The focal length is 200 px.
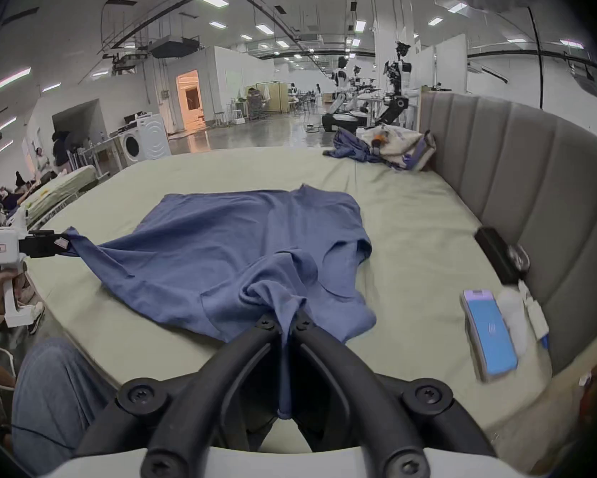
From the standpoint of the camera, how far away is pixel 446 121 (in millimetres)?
560

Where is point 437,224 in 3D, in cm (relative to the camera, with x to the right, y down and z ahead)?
(34.9, -3.3, 43.7)

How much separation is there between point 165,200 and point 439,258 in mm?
771

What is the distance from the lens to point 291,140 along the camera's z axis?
335.8 centimetres

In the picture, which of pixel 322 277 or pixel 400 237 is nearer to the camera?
pixel 322 277

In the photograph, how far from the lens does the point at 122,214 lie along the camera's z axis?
20.79 inches

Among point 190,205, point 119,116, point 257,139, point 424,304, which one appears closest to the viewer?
point 424,304

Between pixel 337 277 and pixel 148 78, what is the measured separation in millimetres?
8874

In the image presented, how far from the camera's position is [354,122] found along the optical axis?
3.45 m

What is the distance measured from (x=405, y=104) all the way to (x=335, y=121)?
1.89 metres

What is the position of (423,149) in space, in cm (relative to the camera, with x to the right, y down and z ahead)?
(52.5, -36.0, 68.8)

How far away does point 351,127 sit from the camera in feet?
11.57

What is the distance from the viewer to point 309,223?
0.42 m

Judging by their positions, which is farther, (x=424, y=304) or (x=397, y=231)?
(x=397, y=231)

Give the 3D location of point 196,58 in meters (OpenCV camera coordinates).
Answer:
(-3.346, -6.074, 4.440)

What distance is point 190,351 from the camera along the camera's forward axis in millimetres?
226

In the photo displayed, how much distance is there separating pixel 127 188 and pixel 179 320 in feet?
3.01

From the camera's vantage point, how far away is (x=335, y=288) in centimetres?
29.2

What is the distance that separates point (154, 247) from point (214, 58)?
7.49 meters

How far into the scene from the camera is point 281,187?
60.3cm

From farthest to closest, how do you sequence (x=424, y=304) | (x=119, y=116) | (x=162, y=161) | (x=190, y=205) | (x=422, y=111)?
(x=119, y=116)
(x=162, y=161)
(x=422, y=111)
(x=190, y=205)
(x=424, y=304)

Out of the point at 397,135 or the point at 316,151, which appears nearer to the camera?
the point at 397,135

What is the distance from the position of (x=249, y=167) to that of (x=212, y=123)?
22.424 feet
